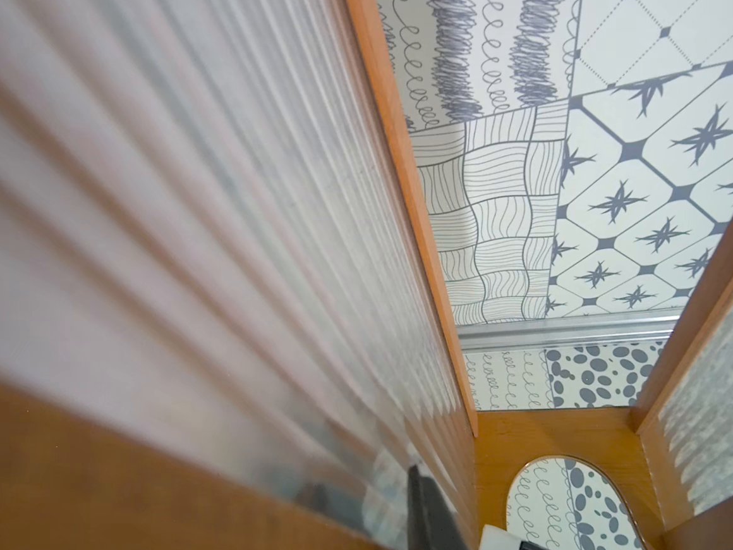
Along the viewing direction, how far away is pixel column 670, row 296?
56.8 cm

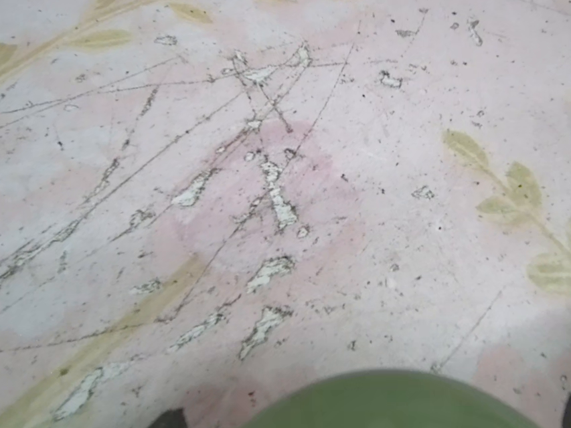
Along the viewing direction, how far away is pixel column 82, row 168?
19.6 cm

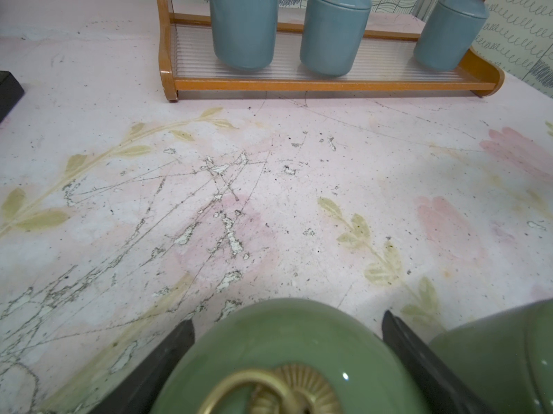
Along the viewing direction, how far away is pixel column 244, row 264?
16.6 cm

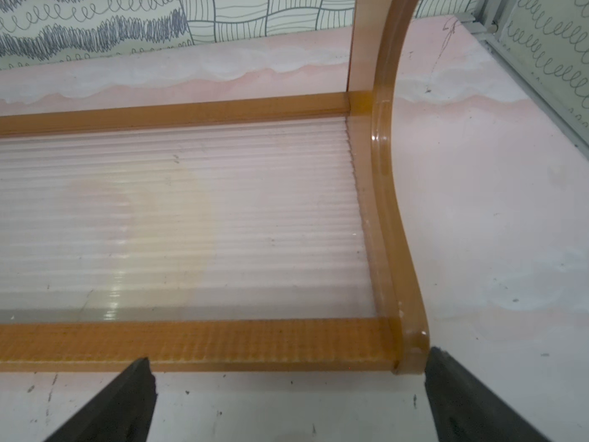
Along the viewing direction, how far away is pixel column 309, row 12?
35.2 cm

